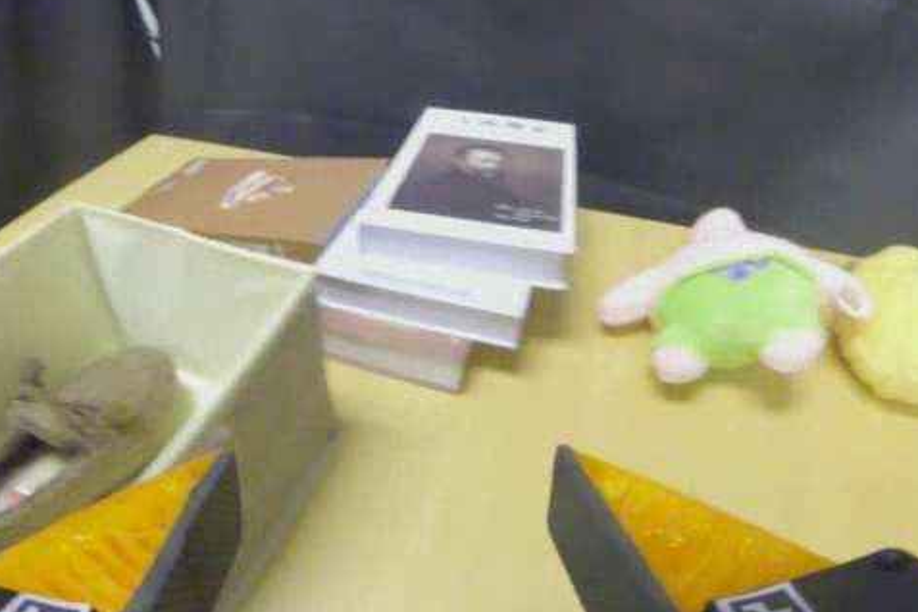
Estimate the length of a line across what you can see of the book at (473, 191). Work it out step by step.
True size ~ 17.0 cm
Edges: (381, 175), (575, 209)
Size in the image = sqrt((575 - 381)**2 + (209 - 175)**2) = 197 px
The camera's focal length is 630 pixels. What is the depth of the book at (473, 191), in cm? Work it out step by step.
Depth = focal length * true size / size in the image = 630 * 17.0 / 197 = 54.4 cm
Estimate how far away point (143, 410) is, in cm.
36.9
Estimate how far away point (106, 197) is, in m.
0.804
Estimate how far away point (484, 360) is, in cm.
50.0
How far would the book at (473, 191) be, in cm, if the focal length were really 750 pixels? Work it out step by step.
Depth = focal length * true size / size in the image = 750 * 17.0 / 197 = 64.7 cm
